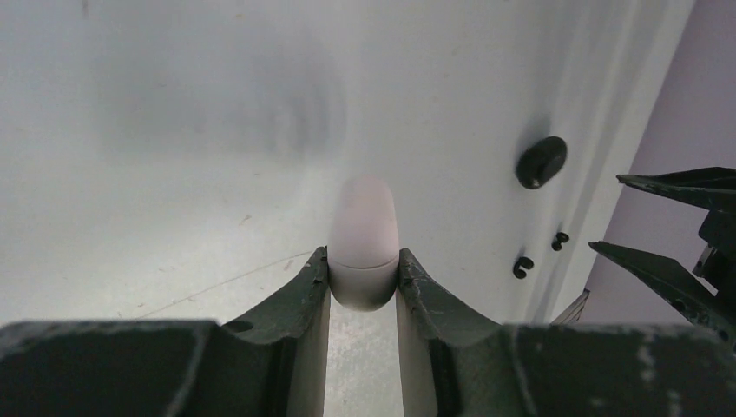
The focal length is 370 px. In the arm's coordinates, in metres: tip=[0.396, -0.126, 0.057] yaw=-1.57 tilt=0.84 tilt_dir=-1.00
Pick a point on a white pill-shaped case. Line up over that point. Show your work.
White pill-shaped case: at (365, 234)
Going straight down, the gripper lands at: (298, 216)
Gap right in the picture ≈ -0.014 m (measured in the arm's xy plane; from this camera angle, the point appears right of the landing spot)
Gap up in the picture ≈ 0.021 m (measured in the arm's xy plane; from this camera angle, the point appears below the landing spot)
Picture right, in the arm's axes = (cos(yaw), sin(yaw)) = (cos(-1.57), sin(-1.57)) = (0.001, -1.000)
Picture up, in the arm's axes = (-sin(yaw), cos(yaw)) = (1.000, 0.001)
Move = gap right × picture right + gap up × picture up = -0.014 × (0.001, -1.000) + 0.021 × (1.000, 0.001) = (0.021, 0.014) m
Goal = tip + move = (0.396, -0.126) + (0.021, 0.014) = (0.417, -0.112) m
Length of the move = √(0.021² + 0.014²) = 0.025 m
Lined up already (within 0.02 m)? 0.025 ≥ 0.02, so no
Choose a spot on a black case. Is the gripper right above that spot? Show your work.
Black case: at (542, 162)
Going straight down, the gripper lands at: (298, 216)
Gap right in the picture ≈ 0.239 m
Gap up in the picture ≈ -0.025 m (measured in the arm's xy plane; from this camera angle, the point appears above the landing spot)
Picture right, in the arm's axes = (cos(yaw), sin(yaw)) = (cos(-1.57), sin(-1.57)) = (0.001, -1.000)
Picture up, in the arm's axes = (-sin(yaw), cos(yaw)) = (1.000, 0.001)
Move = gap right × picture right + gap up × picture up = 0.239 × (0.001, -1.000) + (-0.025) × (1.000, 0.001) = (-0.025, -0.239) m
Goal = tip + move = (0.396, -0.126) + (-0.025, -0.239) = (0.371, -0.365) m
Length of the move = √((-0.025)² + (-0.239)²) = 0.240 m
Lined up (within 0.02 m)? 0.240 ≥ 0.02, so no
